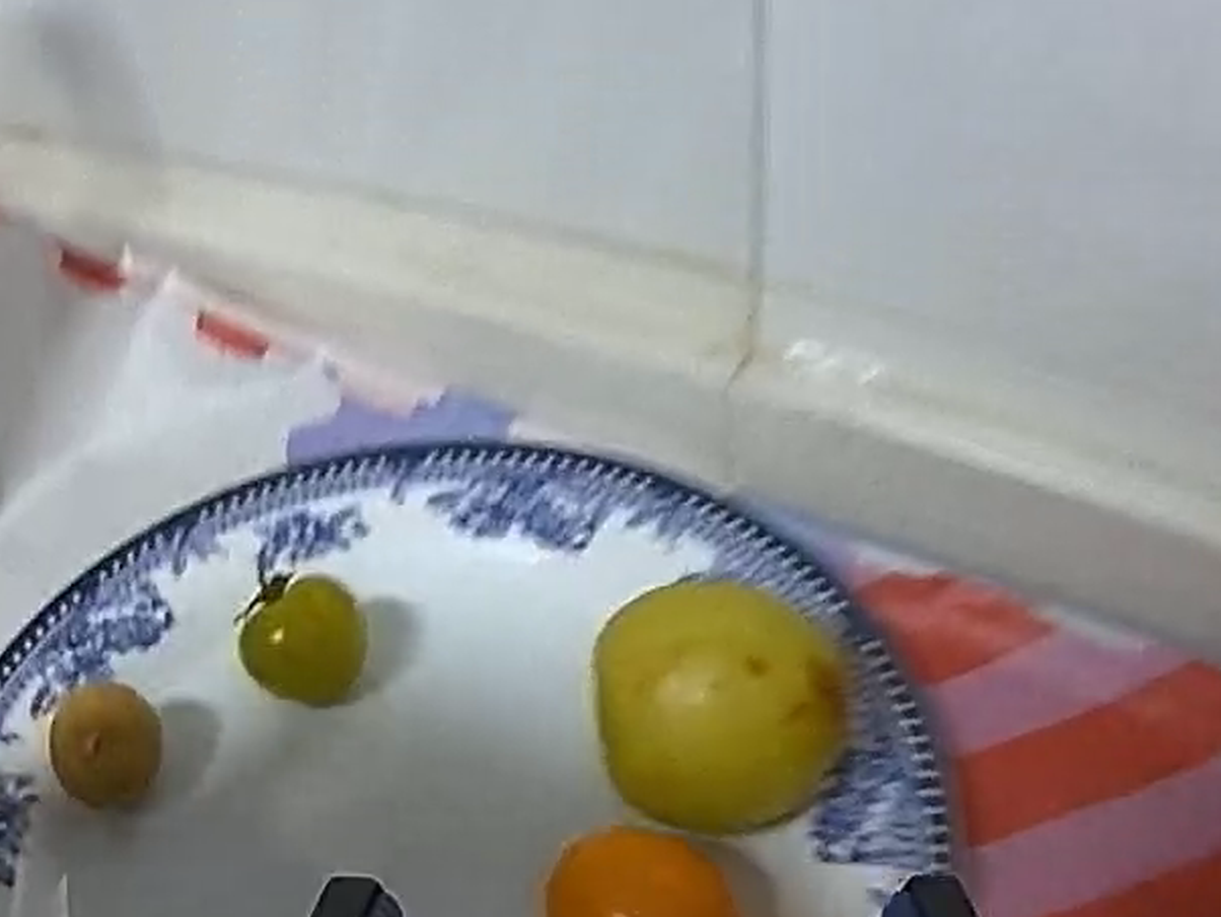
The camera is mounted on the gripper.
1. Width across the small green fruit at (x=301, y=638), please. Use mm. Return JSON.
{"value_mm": 29}
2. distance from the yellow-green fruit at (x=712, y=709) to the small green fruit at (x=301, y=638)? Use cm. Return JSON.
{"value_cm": 9.6}
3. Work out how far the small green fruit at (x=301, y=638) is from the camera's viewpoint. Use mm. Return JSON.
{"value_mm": 262}
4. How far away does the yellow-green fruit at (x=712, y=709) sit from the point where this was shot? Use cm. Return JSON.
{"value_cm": 21.9}
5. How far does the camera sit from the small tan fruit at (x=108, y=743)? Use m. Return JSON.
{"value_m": 0.246}
